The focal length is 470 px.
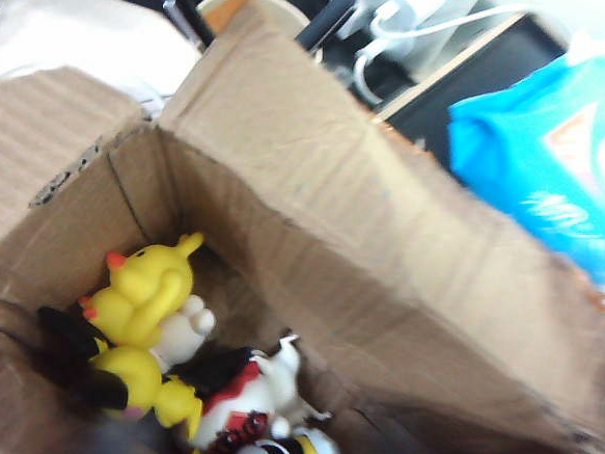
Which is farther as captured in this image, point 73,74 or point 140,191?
point 140,191

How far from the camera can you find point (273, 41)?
17.7cm

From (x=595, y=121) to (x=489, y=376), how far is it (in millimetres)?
125

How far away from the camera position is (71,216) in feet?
0.555

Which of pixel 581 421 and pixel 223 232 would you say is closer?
pixel 581 421

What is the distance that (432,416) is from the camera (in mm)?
223

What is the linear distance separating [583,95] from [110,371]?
9.19 inches

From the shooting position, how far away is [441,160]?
9.13 inches

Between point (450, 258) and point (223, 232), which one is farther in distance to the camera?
point (223, 232)

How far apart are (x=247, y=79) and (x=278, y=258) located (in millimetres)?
75

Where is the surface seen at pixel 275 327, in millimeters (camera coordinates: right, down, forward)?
(-15, 58, 271)

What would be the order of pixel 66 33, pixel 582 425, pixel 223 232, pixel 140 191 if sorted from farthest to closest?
pixel 66 33 > pixel 223 232 > pixel 140 191 > pixel 582 425

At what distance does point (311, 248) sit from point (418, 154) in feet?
0.186

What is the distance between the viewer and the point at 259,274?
9.31 inches

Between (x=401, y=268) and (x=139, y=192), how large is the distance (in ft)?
0.369

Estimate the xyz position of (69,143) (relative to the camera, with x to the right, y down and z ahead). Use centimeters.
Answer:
(-7.8, -2.8, 15.9)

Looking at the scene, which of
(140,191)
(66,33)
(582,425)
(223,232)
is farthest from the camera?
(66,33)

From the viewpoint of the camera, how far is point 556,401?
0.507 feet

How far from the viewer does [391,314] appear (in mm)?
174

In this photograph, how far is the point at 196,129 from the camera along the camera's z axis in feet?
0.557

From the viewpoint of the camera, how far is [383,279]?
16.4cm

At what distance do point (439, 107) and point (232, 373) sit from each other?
0.171 metres

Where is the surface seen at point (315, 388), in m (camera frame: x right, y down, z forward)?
(0.008, 0.092, 0.271)
